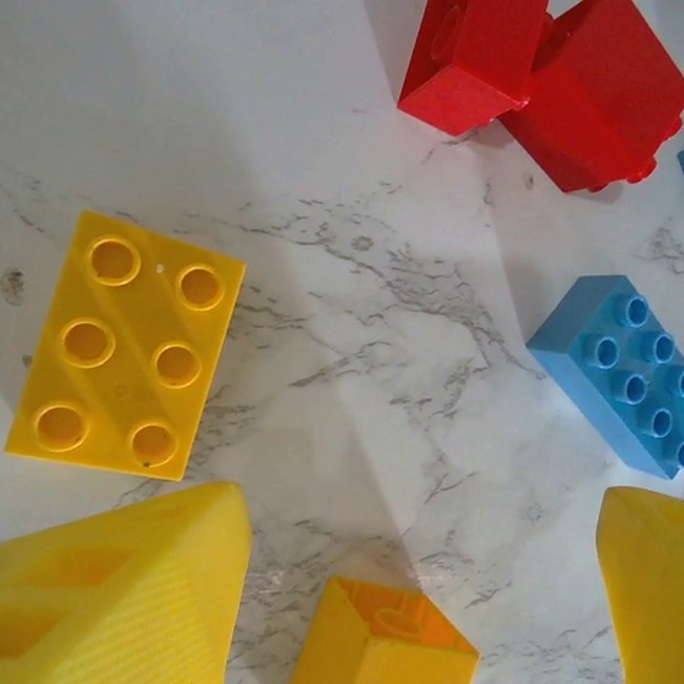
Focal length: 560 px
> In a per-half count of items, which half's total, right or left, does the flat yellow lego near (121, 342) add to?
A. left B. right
A. left
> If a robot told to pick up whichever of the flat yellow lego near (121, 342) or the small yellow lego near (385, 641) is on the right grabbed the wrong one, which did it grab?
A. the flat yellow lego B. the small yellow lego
A. the flat yellow lego
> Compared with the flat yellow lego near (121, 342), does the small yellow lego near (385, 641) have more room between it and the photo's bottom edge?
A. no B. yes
A. no
